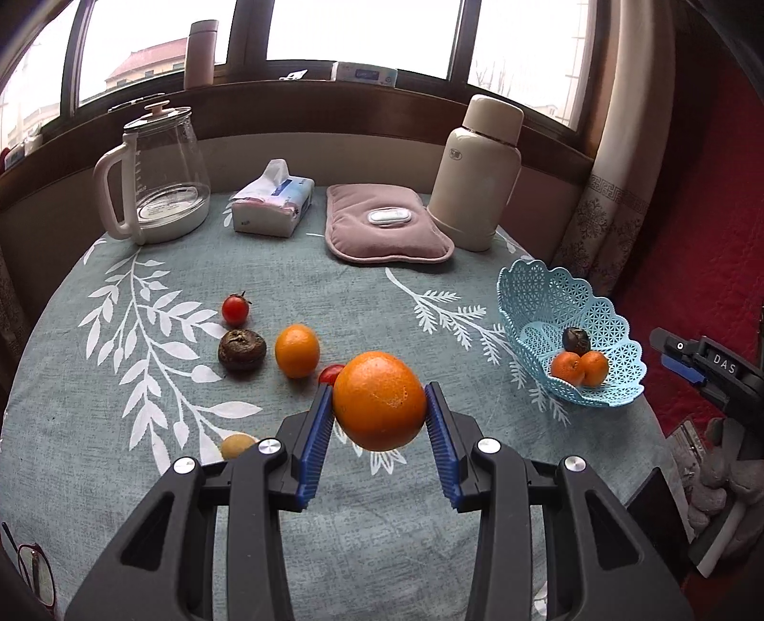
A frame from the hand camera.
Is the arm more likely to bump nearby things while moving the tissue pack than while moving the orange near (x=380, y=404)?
yes
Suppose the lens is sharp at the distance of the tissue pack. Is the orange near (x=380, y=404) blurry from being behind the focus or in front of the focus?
in front of the focus
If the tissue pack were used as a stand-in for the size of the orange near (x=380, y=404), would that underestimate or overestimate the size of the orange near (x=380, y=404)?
overestimate
